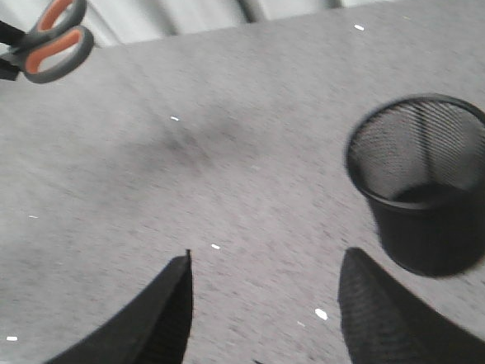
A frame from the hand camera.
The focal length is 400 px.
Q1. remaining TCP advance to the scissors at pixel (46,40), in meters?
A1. around 0.239 meters

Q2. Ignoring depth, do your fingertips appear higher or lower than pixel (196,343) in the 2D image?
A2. higher

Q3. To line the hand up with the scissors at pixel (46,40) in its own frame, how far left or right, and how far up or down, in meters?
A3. left by 0.170 meters, up by 0.056 meters

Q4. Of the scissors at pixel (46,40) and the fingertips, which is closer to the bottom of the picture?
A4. the fingertips

